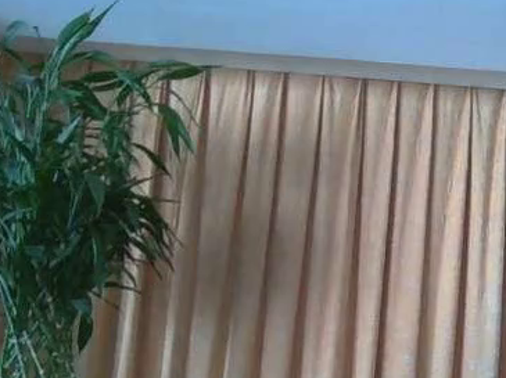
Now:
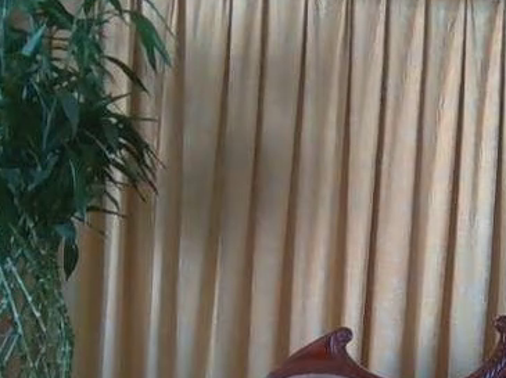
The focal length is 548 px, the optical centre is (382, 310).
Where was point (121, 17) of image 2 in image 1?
[150, 109]
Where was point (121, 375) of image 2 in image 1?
out of view
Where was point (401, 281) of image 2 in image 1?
[410, 358]
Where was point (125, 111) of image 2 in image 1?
[148, 193]
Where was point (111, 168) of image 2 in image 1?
[131, 246]
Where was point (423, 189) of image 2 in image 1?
[432, 267]
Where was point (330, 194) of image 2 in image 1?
[341, 272]
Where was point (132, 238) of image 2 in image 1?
[146, 314]
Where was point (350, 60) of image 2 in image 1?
[362, 147]
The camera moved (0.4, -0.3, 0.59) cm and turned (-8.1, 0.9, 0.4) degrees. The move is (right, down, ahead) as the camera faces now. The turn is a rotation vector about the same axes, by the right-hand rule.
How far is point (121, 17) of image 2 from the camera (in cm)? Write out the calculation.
Same point in image 1: (150, 109)
Lens distortion: small
Corrected for the turn = (150, 109) rotated by (8.1, -0.9, -0.4) degrees = (122, 16)
Parallax in x = 122 - 121 = 1 px, too small to triangulate
Depth ≈ 225.1 cm
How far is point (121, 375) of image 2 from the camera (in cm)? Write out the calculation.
Same point in image 1: out of view, so can't triangulate
Depth ≈ 238.3 cm
